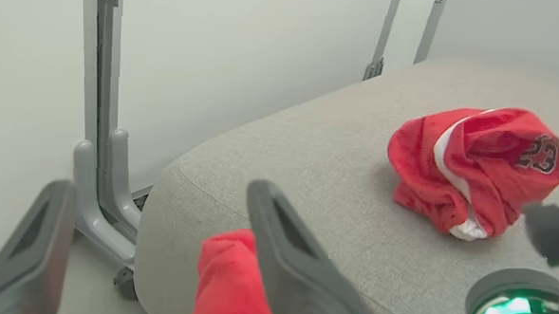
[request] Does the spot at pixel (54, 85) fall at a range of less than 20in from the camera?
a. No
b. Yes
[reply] a.
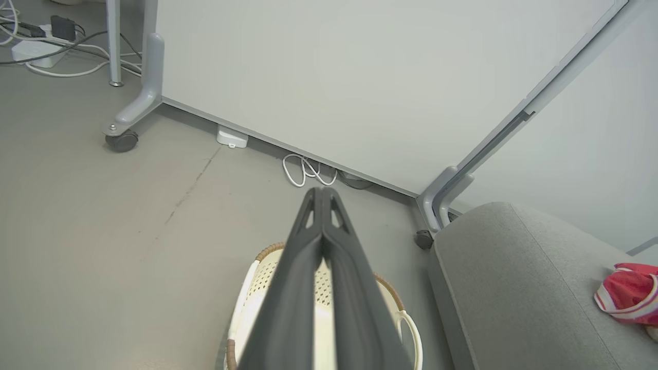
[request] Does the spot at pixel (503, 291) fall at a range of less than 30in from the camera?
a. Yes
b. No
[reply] a.
